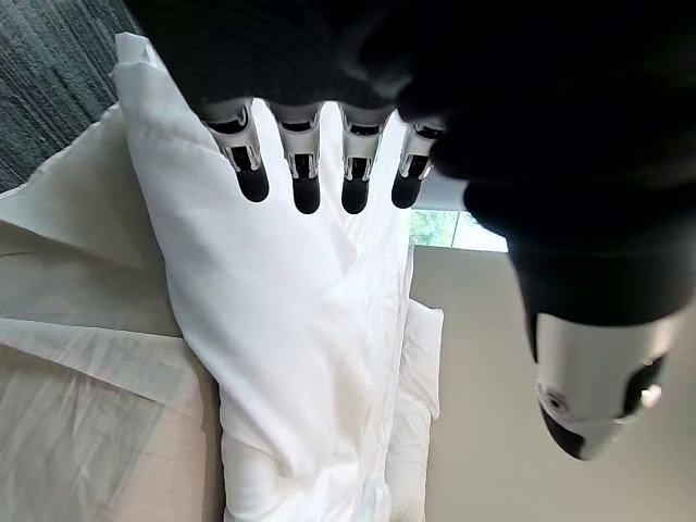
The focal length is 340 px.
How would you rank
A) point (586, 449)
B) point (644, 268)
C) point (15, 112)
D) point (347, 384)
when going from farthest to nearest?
1. point (15, 112)
2. point (347, 384)
3. point (586, 449)
4. point (644, 268)

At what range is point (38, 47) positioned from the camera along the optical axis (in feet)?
1.946

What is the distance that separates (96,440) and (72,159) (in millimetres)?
240

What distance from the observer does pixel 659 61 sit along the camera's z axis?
0.049 m

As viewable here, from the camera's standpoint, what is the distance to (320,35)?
72 mm

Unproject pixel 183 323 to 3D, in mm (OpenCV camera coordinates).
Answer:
(-124, 32, 244)

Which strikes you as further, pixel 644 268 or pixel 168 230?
pixel 168 230

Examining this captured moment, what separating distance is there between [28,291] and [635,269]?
354 millimetres

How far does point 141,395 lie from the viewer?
22.4cm

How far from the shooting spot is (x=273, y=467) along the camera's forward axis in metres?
0.263

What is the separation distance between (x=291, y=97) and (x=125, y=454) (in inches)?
9.58

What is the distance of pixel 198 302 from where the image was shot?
0.240 metres

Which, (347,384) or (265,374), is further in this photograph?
(347,384)

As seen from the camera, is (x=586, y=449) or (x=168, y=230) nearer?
(x=586, y=449)

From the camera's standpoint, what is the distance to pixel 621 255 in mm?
68

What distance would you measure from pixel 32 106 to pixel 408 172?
0.791 metres

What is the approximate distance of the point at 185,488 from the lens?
0.758ft

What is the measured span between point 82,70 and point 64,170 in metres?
0.584

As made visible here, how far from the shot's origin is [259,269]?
0.265 metres

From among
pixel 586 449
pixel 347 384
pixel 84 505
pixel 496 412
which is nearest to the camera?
pixel 586 449

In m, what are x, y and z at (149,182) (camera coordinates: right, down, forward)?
(-0.145, -0.069, 0.240)

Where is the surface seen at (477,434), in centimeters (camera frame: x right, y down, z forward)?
(52.6, 66.5, 145.0)

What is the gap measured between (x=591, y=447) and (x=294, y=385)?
0.213m
